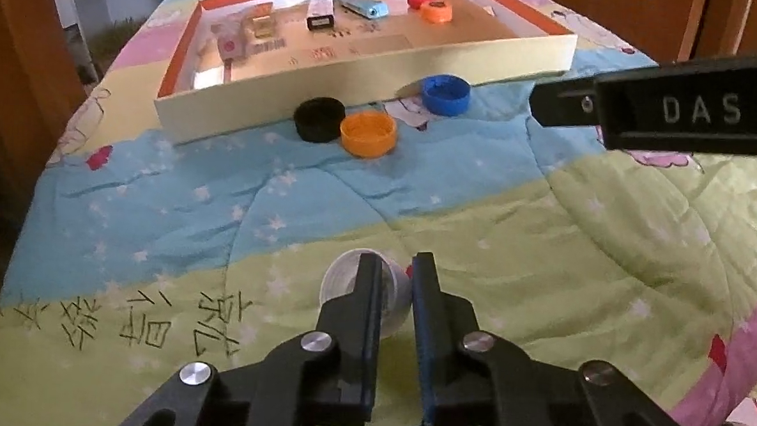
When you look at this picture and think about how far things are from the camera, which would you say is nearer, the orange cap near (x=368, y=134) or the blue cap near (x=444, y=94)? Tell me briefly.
Looks like the orange cap.

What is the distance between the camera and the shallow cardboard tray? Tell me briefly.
I'd estimate 0.245 m.

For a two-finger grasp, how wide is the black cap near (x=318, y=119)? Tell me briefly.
0.029 m

